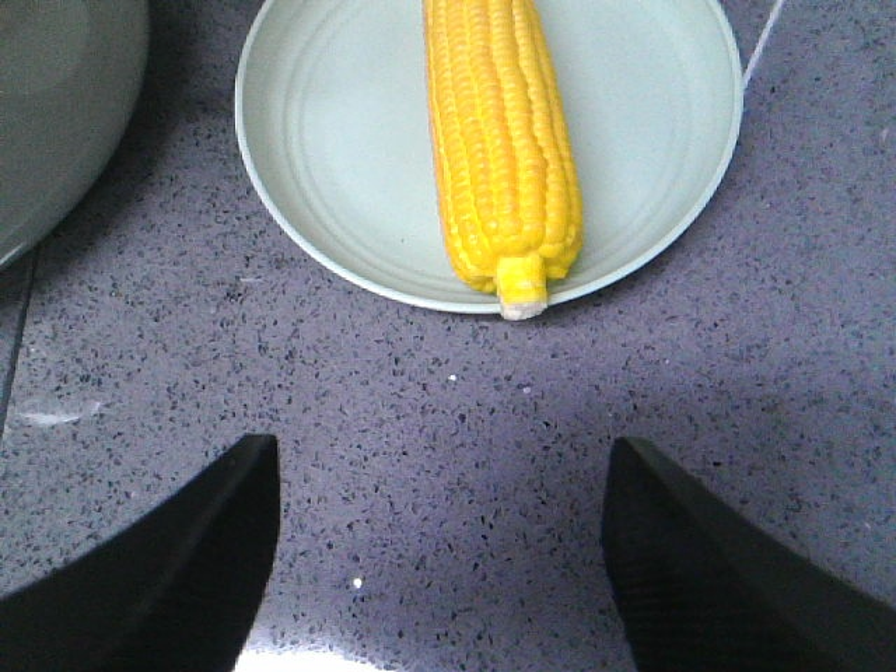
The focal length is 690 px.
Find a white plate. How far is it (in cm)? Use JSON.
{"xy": [331, 84], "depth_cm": 29.4}
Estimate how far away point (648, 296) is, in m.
0.262
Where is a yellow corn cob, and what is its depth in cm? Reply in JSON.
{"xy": [506, 168], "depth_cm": 22.2}
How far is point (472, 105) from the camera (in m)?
0.235
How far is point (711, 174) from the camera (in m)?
0.251
